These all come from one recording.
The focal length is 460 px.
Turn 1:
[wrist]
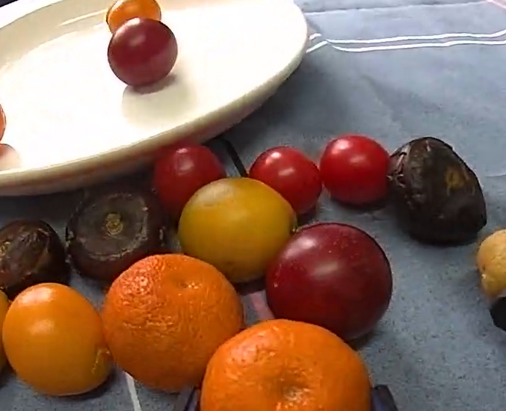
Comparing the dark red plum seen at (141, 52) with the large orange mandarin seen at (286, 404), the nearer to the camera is the large orange mandarin.
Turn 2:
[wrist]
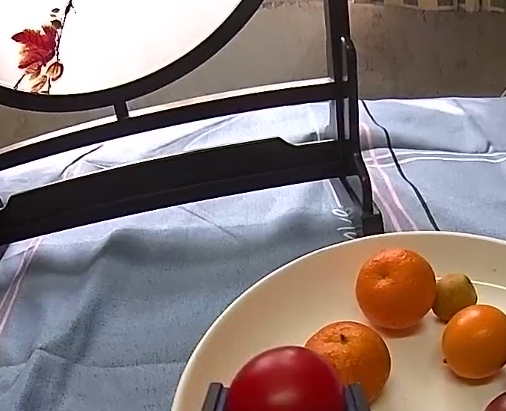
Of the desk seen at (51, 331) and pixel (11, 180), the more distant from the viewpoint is pixel (11, 180).
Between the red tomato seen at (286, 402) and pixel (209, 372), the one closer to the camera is the red tomato seen at (286, 402).
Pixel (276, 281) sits 25.6 cm from the camera.
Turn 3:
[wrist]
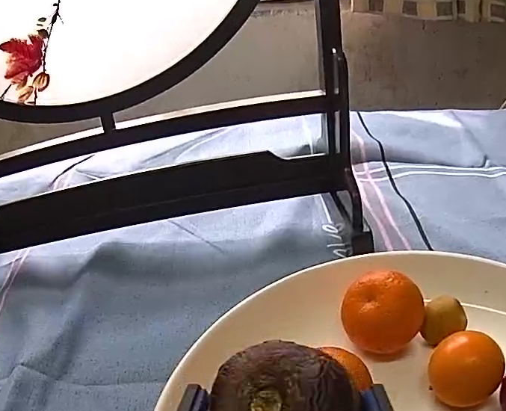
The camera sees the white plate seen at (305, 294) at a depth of 25.6 cm.
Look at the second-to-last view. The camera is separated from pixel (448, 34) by 96.3 cm.
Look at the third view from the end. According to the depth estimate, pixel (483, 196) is 17.4 cm from the camera.
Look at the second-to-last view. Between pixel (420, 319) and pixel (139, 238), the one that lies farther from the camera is pixel (139, 238).
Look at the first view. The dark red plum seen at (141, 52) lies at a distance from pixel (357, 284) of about 18.1 cm.
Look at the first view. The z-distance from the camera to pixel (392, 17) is 35.2 cm.
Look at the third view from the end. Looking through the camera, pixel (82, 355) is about 12.6 cm away.
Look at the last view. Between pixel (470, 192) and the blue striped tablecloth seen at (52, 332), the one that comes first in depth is the blue striped tablecloth seen at (52, 332).
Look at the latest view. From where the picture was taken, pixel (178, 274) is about 33.9 cm away.
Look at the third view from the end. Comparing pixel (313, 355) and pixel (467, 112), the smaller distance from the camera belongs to pixel (313, 355).
